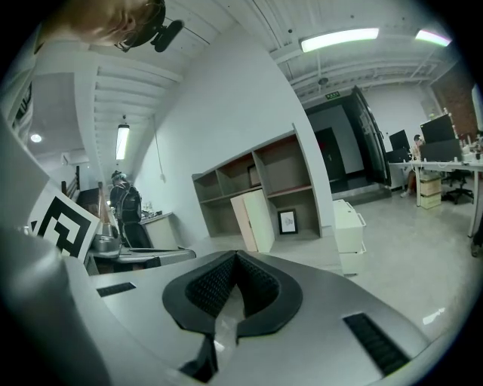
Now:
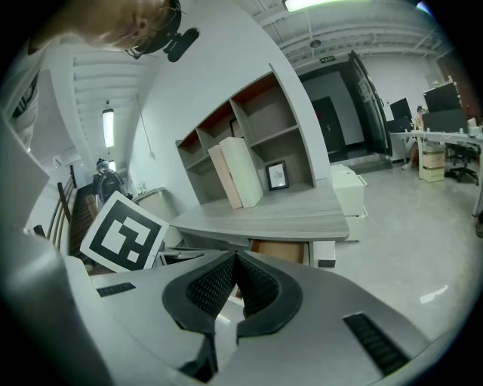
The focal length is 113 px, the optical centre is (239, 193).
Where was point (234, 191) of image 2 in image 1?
[251, 238]
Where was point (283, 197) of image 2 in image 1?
[293, 245]
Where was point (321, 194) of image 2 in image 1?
[326, 246]
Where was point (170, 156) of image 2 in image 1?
[183, 185]
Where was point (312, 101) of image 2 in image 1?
[316, 132]
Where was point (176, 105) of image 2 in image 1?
[194, 137]
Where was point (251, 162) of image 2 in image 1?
[267, 212]
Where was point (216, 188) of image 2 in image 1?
[227, 224]
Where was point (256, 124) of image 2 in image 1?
[273, 174]
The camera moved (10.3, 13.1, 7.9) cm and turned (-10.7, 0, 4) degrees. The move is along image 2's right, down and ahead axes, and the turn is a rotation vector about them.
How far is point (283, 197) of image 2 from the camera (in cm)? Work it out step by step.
Match in image 1: (293, 245)
Lens distortion: too large to triangulate
Depth by eye: about 49.0 cm
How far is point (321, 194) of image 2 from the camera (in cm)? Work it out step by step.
Match in image 1: (326, 246)
Lens distortion: too large to triangulate
Depth by eye: about 36.6 cm
